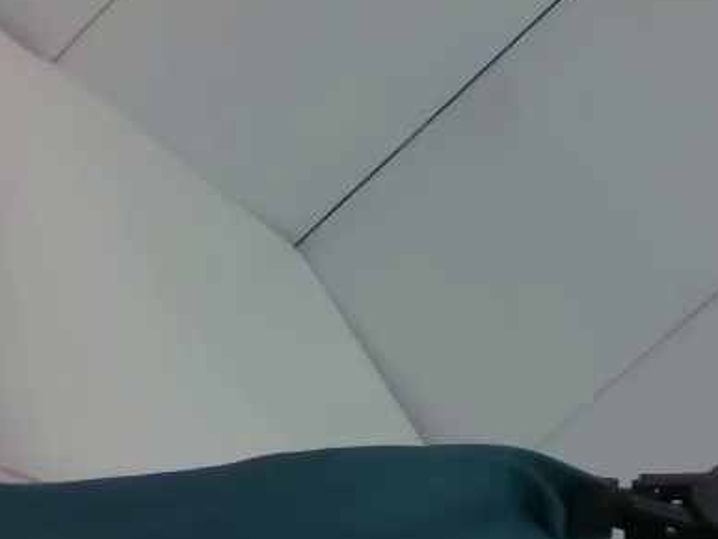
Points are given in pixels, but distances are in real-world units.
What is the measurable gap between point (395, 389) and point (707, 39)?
17.66 inches

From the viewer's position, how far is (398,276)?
119.6cm

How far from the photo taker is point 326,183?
4.045 ft

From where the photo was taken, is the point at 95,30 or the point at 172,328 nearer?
the point at 172,328

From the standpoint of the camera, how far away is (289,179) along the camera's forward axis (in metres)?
1.205

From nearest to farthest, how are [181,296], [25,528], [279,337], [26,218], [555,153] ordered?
1. [25,528]
2. [26,218]
3. [181,296]
4. [279,337]
5. [555,153]

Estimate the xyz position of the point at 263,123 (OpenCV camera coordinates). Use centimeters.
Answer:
(-9.6, -14.6, 113.9)

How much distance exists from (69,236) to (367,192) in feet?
1.866

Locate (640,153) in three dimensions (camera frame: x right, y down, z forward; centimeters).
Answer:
(26.7, -11.0, 108.8)

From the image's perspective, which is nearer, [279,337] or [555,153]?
[279,337]

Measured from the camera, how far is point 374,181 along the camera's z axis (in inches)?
49.38

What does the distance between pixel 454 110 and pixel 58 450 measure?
79.5 cm

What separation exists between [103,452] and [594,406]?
58.8 cm

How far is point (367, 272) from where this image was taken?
4.004 ft

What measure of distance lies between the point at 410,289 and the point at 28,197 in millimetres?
537

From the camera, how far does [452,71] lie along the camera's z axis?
120.3cm

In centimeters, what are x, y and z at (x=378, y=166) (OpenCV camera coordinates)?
(2.1, -11.4, 125.2)

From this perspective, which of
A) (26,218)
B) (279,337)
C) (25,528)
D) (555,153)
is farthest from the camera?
(555,153)

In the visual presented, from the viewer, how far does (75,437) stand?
532 millimetres

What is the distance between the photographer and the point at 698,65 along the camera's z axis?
1.083 m

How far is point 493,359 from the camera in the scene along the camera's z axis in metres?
1.100

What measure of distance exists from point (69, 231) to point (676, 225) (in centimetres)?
56.9
